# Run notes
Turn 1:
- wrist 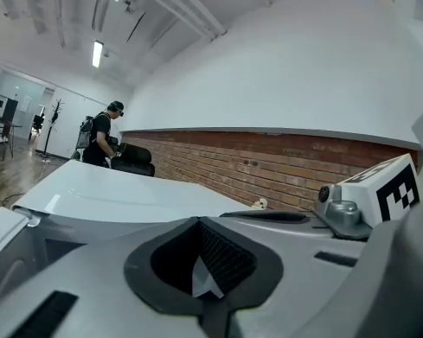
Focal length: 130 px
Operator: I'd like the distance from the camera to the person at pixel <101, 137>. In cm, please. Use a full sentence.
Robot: From the viewpoint of this photo, the person at pixel <101, 137> is 119.1 centimetres away.
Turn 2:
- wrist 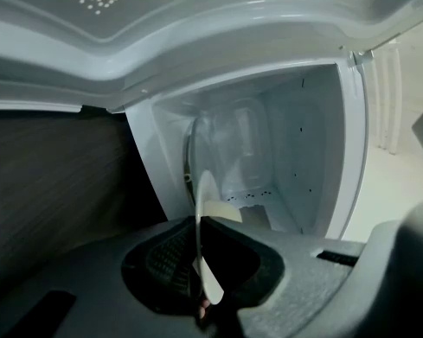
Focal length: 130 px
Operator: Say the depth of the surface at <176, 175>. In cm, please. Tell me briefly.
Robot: The surface at <176, 175> sits 14.7 centimetres from the camera.
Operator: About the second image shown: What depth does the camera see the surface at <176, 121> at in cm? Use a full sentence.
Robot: The surface at <176, 121> has a depth from the camera of 16.7 centimetres.
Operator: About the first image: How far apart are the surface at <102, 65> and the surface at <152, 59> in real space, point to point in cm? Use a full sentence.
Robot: Measured point to point, the surface at <102, 65> and the surface at <152, 59> are 176.8 centimetres apart.
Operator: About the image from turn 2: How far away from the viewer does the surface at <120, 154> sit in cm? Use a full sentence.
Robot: Along the camera's viewing axis, the surface at <120, 154> is 11.8 centimetres out.
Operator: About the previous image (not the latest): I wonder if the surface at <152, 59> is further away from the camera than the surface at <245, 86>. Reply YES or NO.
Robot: YES
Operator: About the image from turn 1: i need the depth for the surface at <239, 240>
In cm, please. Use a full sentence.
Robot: In camera coordinates, the surface at <239, 240> has a depth of 7.5 centimetres.
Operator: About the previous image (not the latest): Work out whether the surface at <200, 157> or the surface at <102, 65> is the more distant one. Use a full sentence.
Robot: Looking at the surface at <200, 157> and the surface at <102, 65>, the one further back is the surface at <102, 65>.
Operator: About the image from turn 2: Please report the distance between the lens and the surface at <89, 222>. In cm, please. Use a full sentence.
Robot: The range from the camera to the surface at <89, 222> is 7.6 centimetres.
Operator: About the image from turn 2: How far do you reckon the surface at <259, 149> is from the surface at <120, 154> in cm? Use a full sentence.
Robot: distance from the surface at <259, 149> to the surface at <120, 154> is roughly 35.5 centimetres
